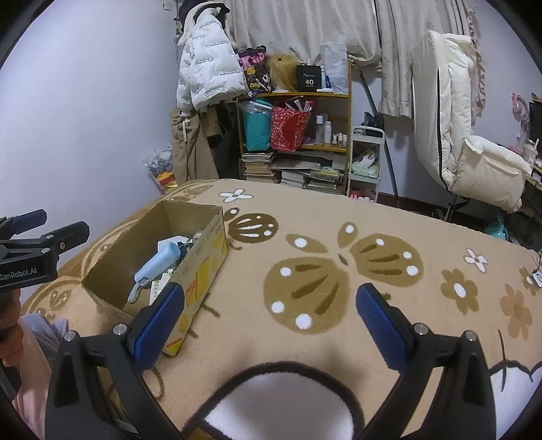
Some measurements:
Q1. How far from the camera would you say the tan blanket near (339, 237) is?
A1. About 0.448 metres

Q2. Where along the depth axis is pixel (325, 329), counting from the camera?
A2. About 0.277 metres

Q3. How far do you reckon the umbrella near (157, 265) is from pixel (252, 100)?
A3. About 1.156 metres

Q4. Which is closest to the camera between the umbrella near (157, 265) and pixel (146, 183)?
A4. The umbrella near (157, 265)

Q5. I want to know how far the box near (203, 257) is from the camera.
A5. About 0.314 metres

